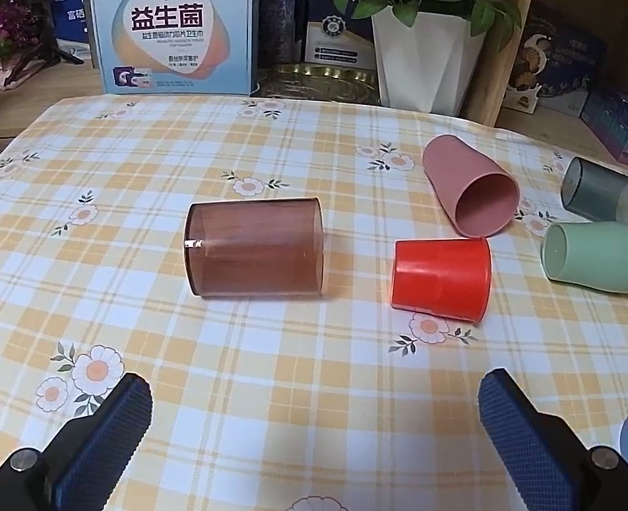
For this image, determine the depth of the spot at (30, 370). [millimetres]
232 millimetres
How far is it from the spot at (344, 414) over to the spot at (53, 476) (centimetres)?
20.2 centimetres
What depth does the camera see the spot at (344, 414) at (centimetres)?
24.2 centimetres
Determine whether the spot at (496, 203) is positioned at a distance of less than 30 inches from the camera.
yes
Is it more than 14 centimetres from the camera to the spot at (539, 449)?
no
